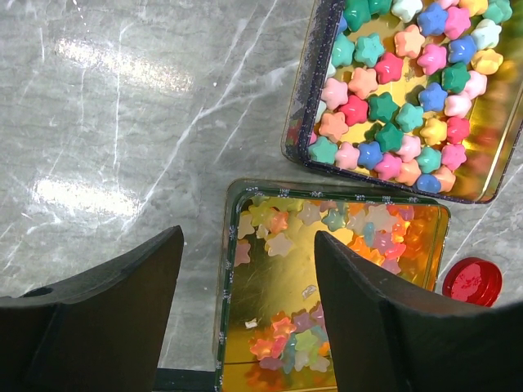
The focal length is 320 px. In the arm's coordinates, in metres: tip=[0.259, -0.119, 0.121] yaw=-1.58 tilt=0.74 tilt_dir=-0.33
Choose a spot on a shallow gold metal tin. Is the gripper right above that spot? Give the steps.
Shallow gold metal tin: pixel (267, 286)
Going straight down, the gripper lands at: (215, 194)
Offset right in the picture ≈ 0.043 m
Offset up in the picture ≈ -0.082 m
Picture right, in the arm's axes = (cos(yaw), sin(yaw)) = (cos(-1.58), sin(-1.58)) = (-0.009, -1.000)
Picture up, in the arm's axes = (-sin(yaw), cos(yaw)) = (1.000, -0.009)
Move = offset right * picture right + offset up * picture up = 0.043 * (-0.009, -1.000) + (-0.082) * (1.000, -0.009) = (-0.082, -0.042) m
New position = tip + move = (0.259, -0.119) + (-0.082, -0.042) = (0.177, -0.161) m
Length of the move = sqrt((-0.082)^2 + (-0.042)^2) = 0.092 m
Lined up (within 0.02 m)? 0.092 >= 0.02, so no
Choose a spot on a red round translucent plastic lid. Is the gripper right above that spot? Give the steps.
Red round translucent plastic lid: pixel (472, 282)
Going straight down, the gripper lands at: (215, 194)
Offset right in the picture ≈ 0.269 m
Offset up in the picture ≈ -0.103 m
Picture right, in the arm's axes = (cos(yaw), sin(yaw)) = (cos(-1.58), sin(-1.58)) = (-0.009, -1.000)
Picture up, in the arm's axes = (-sin(yaw), cos(yaw)) = (1.000, -0.009)
Move = offset right * picture right + offset up * picture up = 0.269 * (-0.009, -1.000) + (-0.103) * (1.000, -0.009) = (-0.105, -0.268) m
New position = tip + move = (0.259, -0.119) + (-0.105, -0.268) = (0.154, -0.387) m
Length of the move = sqrt((-0.105)^2 + (-0.268)^2) = 0.288 m
Lined up (within 0.02 m)? 0.288 >= 0.02, so no
